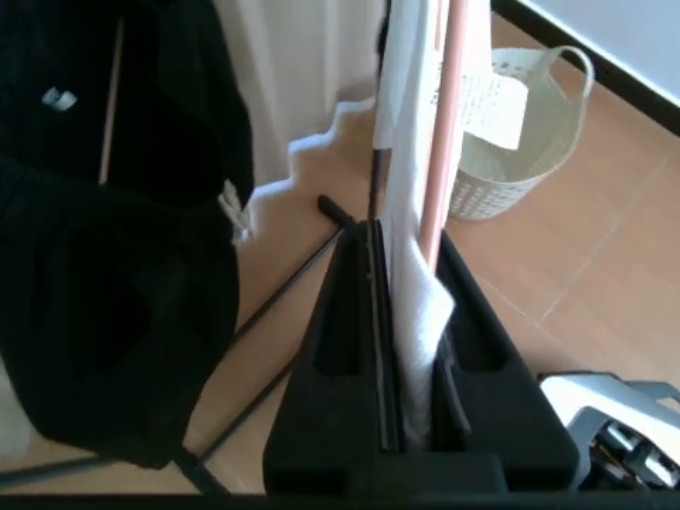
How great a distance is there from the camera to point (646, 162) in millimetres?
1358

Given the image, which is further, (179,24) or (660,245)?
(660,245)

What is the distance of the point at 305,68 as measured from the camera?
103.3cm

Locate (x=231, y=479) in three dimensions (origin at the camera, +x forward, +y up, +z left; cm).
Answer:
(113.1, -55.3, 26.5)

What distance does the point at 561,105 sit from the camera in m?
1.140

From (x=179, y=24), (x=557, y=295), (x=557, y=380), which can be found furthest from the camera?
(x=557, y=295)

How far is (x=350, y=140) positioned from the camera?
56.03 inches

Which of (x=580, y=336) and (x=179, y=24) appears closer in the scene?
(x=179, y=24)

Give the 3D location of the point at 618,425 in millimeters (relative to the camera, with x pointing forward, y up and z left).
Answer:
(962, -371, -605)

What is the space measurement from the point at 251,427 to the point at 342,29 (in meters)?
0.981

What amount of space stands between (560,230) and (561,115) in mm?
338

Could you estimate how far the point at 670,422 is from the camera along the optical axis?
3.006ft

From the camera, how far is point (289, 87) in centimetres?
104.8

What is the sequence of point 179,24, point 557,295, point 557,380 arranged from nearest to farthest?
point 179,24
point 557,380
point 557,295

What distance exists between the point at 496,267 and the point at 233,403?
31.70 inches

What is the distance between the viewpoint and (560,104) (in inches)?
45.02

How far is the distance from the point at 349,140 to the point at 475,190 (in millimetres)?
493

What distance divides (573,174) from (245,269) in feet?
3.338

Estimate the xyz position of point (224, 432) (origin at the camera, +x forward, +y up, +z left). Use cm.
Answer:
(115.2, -44.5, 28.7)

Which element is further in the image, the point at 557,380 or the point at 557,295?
the point at 557,295

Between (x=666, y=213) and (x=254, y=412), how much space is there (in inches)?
51.07

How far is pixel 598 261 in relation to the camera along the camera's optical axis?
4.176 ft

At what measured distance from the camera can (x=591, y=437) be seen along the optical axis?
0.940 meters
